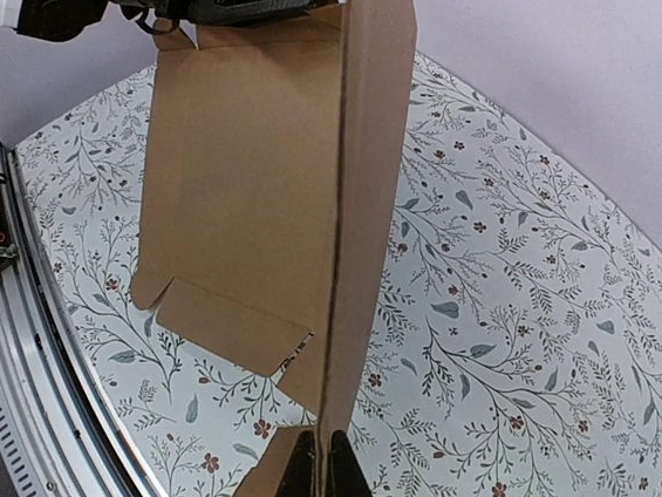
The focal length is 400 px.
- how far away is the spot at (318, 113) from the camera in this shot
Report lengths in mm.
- About 312mm
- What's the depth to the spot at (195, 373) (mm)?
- About 385mm
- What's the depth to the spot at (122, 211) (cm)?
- About 48.0cm
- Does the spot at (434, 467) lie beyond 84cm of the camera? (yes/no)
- No
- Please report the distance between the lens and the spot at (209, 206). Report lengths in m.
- About 0.371m
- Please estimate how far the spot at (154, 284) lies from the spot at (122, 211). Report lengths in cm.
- About 14.0cm
